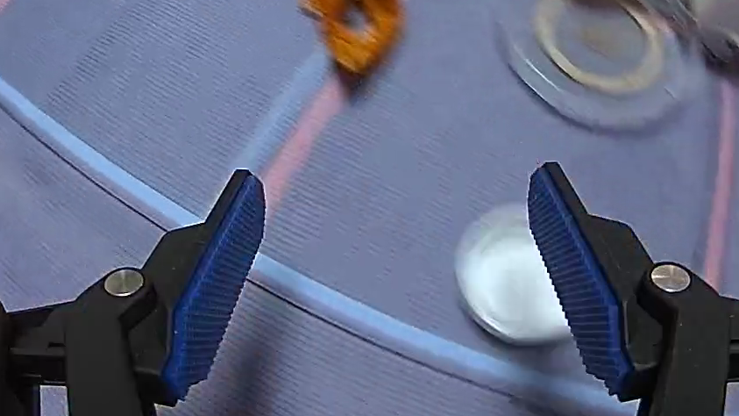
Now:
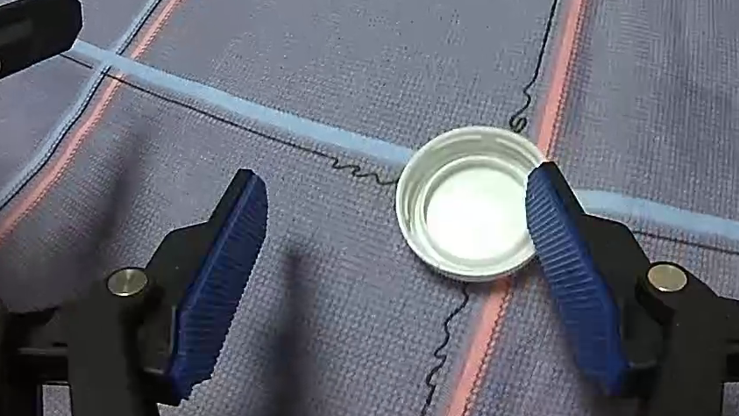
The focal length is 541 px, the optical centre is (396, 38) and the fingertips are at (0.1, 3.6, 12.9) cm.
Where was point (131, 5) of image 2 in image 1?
[227, 155]
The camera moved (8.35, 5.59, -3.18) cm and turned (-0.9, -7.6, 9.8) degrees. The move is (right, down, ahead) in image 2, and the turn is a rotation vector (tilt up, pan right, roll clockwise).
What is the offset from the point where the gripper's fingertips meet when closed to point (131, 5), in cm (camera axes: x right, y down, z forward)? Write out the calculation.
Same point in image 1: (227, 155)
Lens distortion: too large to triangulate
Estimated depth ≈ 20.5 cm
Right of the camera ≈ -11.0 cm
Down from the camera ≈ -1.3 cm
From the fingertips = (right, down, depth) - fingertips = (-11.0, -1.3, 20.5) - (0.1, 3.6, 12.9) = (-11.1, -4.9, 7.6) cm
Would the fingertips close on that exact spot? no
